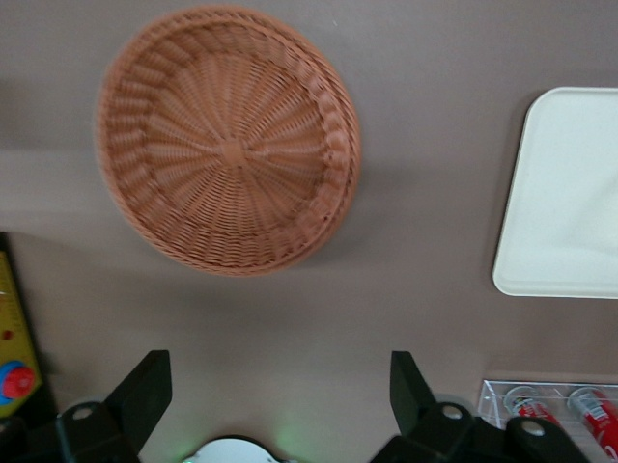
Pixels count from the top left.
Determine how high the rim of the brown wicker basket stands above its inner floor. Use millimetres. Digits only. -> 48
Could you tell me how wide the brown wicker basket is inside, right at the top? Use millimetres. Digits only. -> 274
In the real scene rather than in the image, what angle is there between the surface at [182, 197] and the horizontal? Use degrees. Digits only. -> 4
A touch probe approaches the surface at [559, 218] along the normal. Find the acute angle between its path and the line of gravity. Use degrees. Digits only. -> 1
